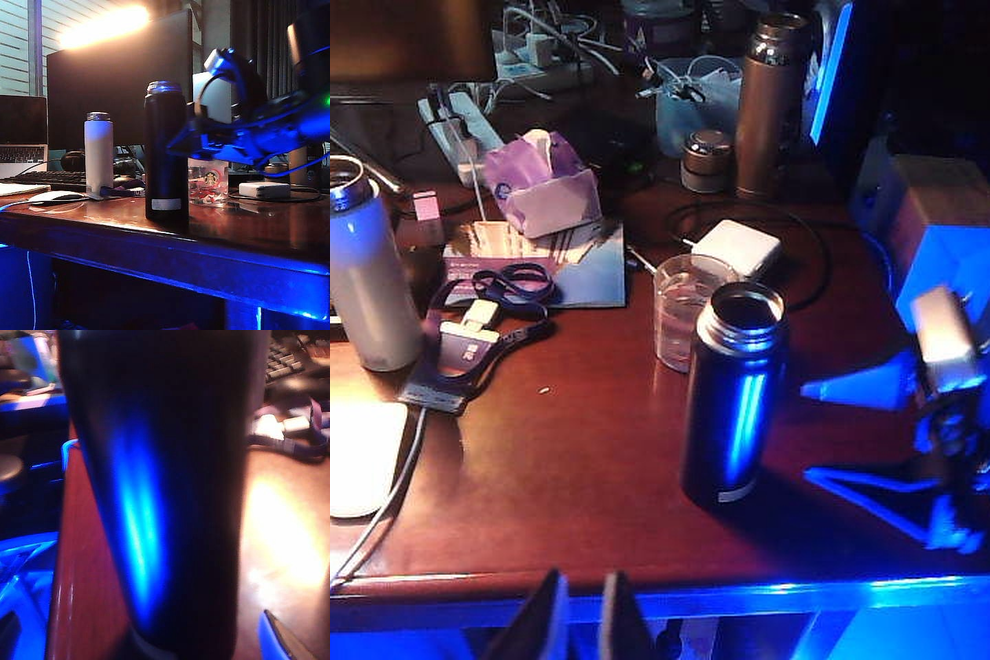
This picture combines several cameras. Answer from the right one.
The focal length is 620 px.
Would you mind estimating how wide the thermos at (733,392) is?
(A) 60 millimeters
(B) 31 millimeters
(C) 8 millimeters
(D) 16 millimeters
A
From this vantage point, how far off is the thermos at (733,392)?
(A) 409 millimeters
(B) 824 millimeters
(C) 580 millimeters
A
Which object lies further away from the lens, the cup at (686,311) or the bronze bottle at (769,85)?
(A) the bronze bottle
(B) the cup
A
